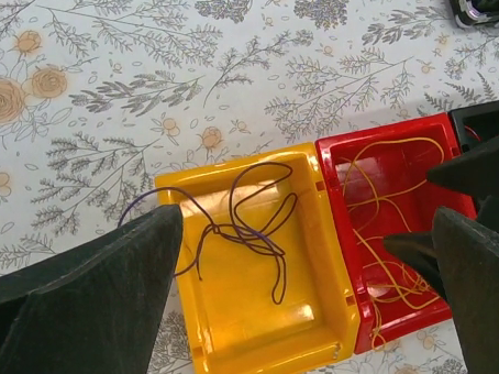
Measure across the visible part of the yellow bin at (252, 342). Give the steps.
Physical span ~ 11.8 cm
Opposite edges: (180, 292), (342, 256)
Apparent span = sqrt((342 - 180)**2 + (292 - 256)**2) = 166 px
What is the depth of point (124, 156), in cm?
37.0
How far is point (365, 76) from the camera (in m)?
0.44
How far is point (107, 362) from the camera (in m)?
0.10
